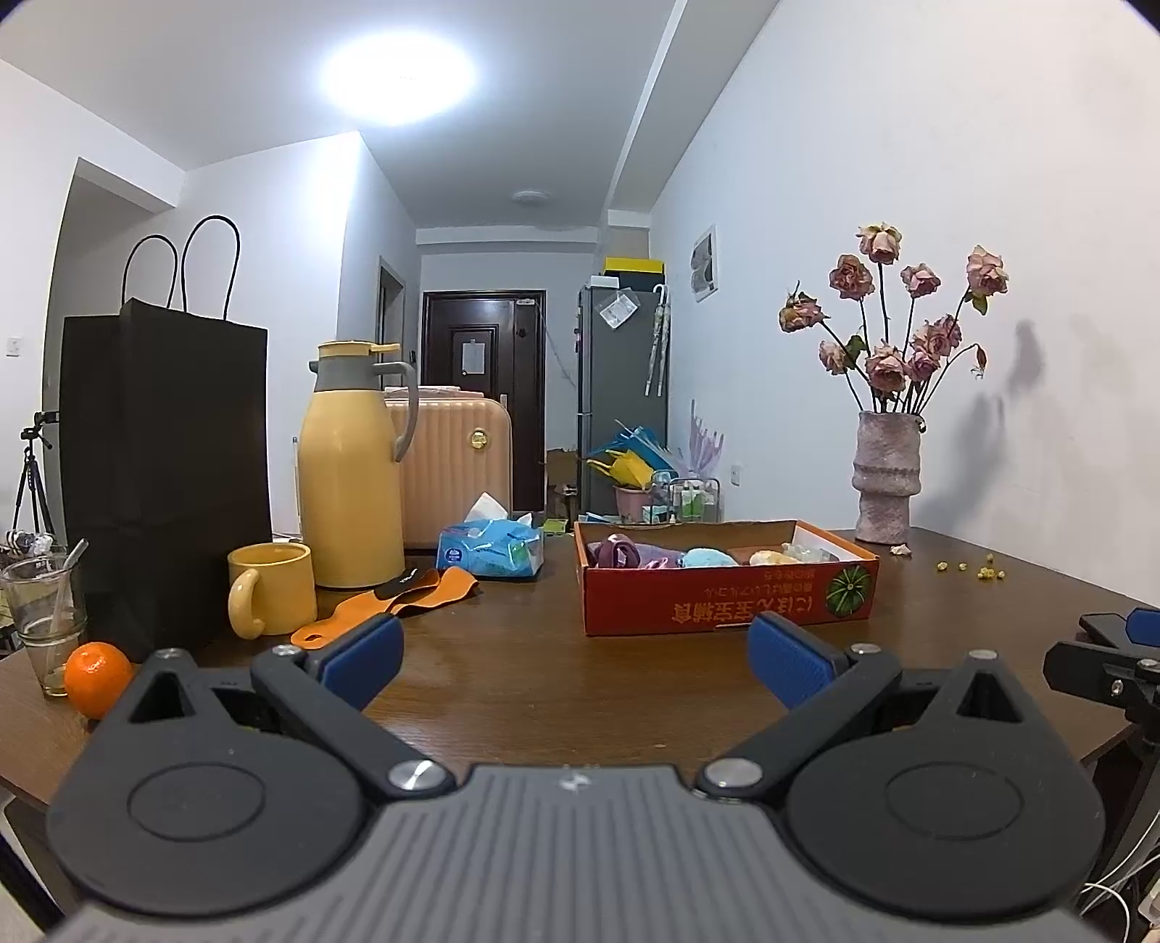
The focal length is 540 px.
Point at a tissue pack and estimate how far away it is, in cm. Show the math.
Position in the image: (494, 547)
Edge pixels: (437, 549), (542, 549)
Span in pixels = 542 - 437 = 105 px
True span ≈ 14.0 cm
Distance from the camera = focal length × true span / span in pixels = 540 × 14.0 / 105 = 72.0 cm
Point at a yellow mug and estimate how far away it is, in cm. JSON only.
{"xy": [272, 599], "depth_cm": 46.5}
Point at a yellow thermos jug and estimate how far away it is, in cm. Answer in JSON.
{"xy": [351, 465], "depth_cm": 62.0}
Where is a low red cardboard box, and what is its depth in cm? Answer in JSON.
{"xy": [726, 599], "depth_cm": 51.9}
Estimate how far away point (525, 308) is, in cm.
495.3
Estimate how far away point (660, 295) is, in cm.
333.3
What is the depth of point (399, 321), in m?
4.211
